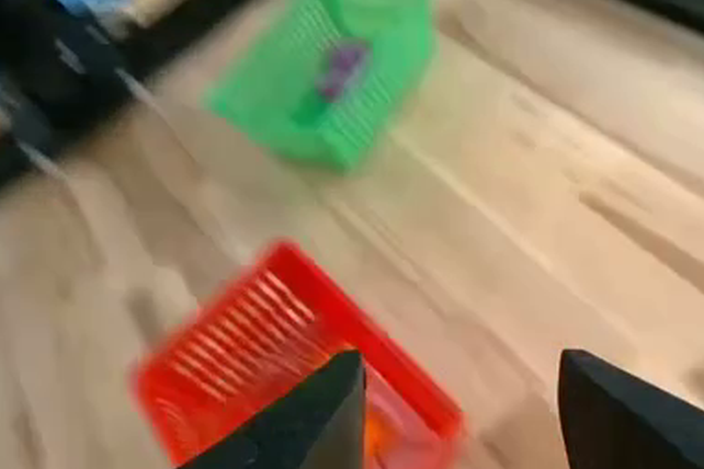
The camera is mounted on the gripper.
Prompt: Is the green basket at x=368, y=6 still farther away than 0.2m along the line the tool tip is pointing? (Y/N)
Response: Y

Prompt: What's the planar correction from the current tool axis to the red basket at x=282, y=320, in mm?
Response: Go 88mm left and 94mm down.

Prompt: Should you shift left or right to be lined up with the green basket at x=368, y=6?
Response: From what I can see, left.

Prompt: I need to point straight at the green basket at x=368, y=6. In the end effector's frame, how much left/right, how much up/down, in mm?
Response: Shift 47mm left and 87mm up.

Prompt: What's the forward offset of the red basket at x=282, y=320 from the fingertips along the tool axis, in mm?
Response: Close to 220mm.

